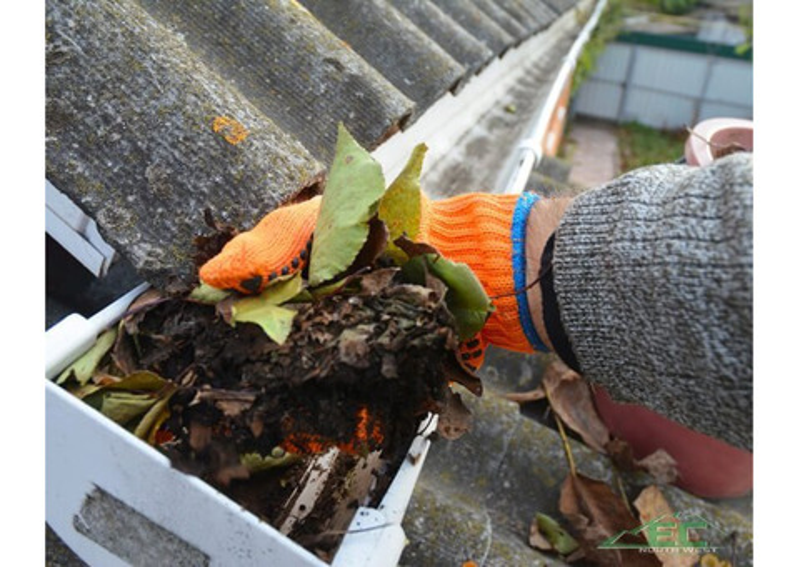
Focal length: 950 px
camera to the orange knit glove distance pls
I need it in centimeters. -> 58.2 centimetres
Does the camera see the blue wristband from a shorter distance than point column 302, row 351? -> no
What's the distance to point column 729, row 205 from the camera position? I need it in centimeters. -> 44.5 centimetres
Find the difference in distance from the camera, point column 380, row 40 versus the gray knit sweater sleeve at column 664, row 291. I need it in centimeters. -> 34.2 centimetres
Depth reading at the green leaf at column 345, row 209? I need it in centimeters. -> 49.6 centimetres
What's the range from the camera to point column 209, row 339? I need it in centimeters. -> 48.5 centimetres
